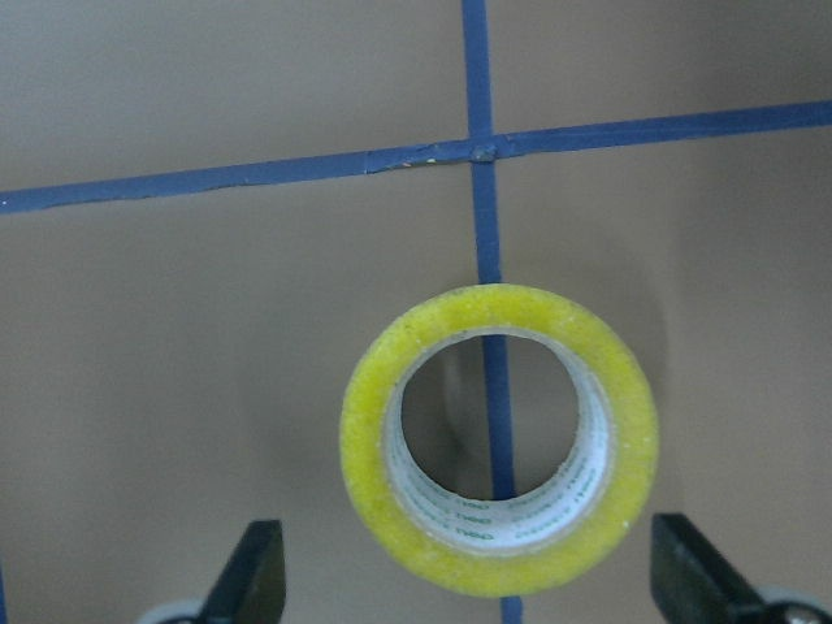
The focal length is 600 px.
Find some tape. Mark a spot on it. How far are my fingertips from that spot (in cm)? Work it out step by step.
Where the fingertips would meet: pixel (463, 531), depth ≈ 16.0 cm
Tape: pixel (524, 545), depth ≈ 21.7 cm
Ahead = object depth − fingertip depth = 21.7 − 16.0 = 5.7 cm
Right of the fingertips ≈ 2.6 cm
Down from the fingertips ≈ 2.5 cm
Total distance = √(ahead² + right² + down²) = √(5.7² + 2.6² + 2.5²) = 6.7 cm
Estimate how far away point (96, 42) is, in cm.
26.4
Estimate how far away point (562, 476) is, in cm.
24.9
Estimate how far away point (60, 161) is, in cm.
26.8
